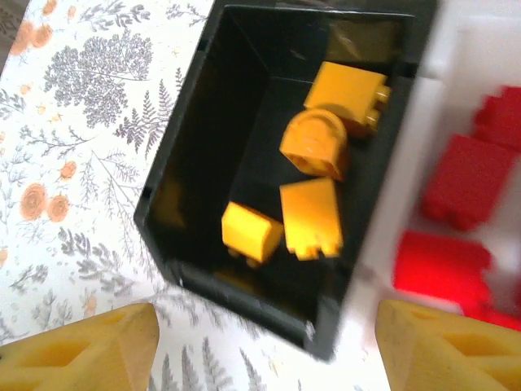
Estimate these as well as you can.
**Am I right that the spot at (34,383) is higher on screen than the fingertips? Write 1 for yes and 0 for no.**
0

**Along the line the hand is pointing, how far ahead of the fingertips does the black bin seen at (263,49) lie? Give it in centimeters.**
15.3 cm

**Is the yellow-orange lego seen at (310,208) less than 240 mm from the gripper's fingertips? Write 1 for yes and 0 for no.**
1

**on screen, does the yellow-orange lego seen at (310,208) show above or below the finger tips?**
above

